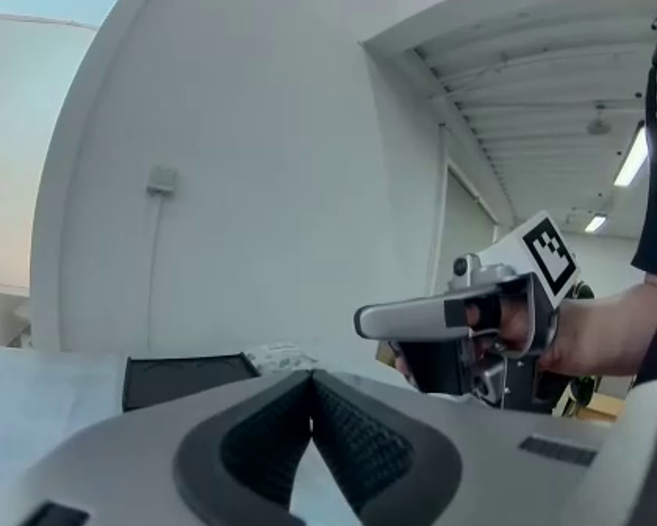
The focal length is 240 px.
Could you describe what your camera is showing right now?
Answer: Your view looks past dark, textured gripper fingers towards a plain white wall with a small fitting and a cable running down it. On the right, a person's hand holds a handheld device with a black and white square marker on it. A dark, flat object lies on a white surface to the left, and ceiling lights are on in the background.
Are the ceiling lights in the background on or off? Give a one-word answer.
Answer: On
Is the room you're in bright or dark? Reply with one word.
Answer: Bright
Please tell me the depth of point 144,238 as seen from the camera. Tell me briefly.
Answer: Estimated at 60.7 centimeters.
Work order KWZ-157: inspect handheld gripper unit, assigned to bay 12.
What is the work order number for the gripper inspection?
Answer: The work order number is KWZ-157.
